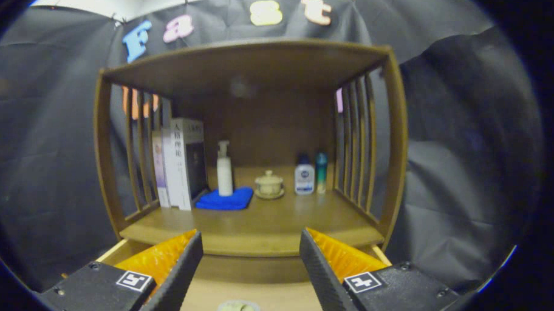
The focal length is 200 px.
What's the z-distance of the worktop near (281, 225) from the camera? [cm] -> 39.3
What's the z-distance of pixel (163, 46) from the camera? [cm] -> 88.7
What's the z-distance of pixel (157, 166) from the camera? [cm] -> 44.6
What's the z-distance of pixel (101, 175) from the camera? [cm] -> 25.6
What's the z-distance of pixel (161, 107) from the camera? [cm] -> 49.7
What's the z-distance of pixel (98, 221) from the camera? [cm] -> 77.8
